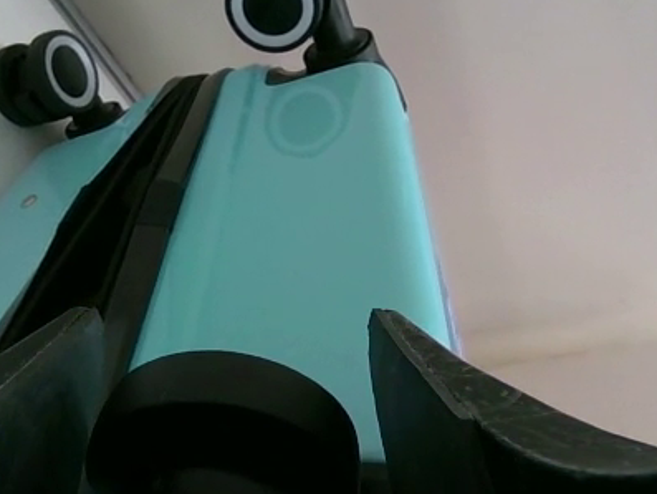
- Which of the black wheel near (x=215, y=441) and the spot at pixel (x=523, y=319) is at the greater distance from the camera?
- For the black wheel near (x=215, y=441) versus the spot at pixel (x=523, y=319), the deeper object is the spot at pixel (x=523, y=319).
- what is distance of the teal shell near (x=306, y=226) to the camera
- The teal shell near (x=306, y=226) has a depth from the camera of 25.7 cm.
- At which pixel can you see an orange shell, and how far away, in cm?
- I can't tell, because I don't see any orange shell.
